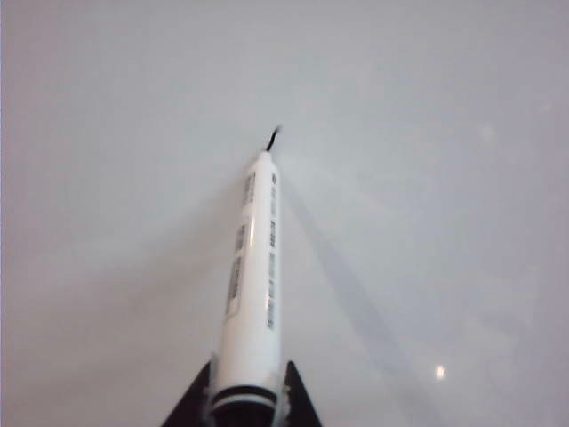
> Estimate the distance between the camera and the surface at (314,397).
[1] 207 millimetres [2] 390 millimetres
1
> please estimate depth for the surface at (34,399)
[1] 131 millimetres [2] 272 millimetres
2
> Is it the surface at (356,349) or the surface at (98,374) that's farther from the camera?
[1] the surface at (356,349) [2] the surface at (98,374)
2
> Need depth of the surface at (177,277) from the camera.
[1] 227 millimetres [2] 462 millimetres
1
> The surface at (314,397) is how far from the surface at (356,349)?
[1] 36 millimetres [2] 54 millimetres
1
